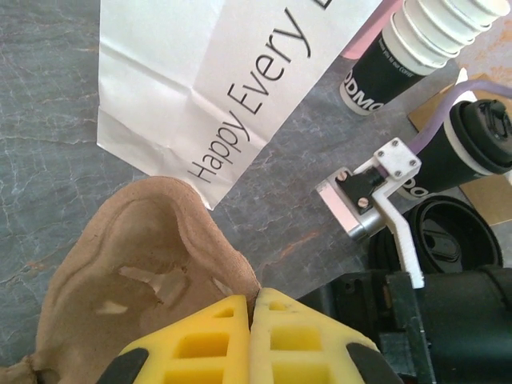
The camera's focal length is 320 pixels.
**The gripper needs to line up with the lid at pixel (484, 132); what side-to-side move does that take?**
I'd say 224 millimeters right.

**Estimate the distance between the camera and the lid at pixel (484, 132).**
Roughly 307 millimeters from the viewpoint.

